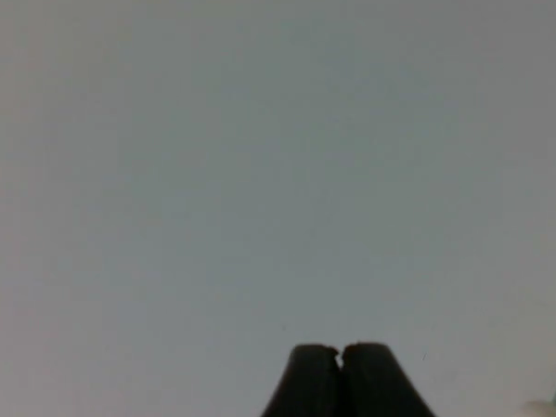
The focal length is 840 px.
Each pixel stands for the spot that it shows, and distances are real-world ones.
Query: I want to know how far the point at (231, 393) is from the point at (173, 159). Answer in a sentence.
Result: The distance is about 15.2 centimetres.
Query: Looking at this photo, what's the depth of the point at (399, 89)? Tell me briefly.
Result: About 51.6 centimetres from the camera.
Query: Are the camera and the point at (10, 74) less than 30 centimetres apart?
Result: No.
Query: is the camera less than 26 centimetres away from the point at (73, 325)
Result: No.
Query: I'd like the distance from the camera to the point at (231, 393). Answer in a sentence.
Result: It's about 53.6 centimetres away.
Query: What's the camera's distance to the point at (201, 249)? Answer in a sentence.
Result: It's 52.3 centimetres away.
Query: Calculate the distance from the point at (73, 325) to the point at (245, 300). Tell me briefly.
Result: Roughly 10.6 centimetres in a straight line.
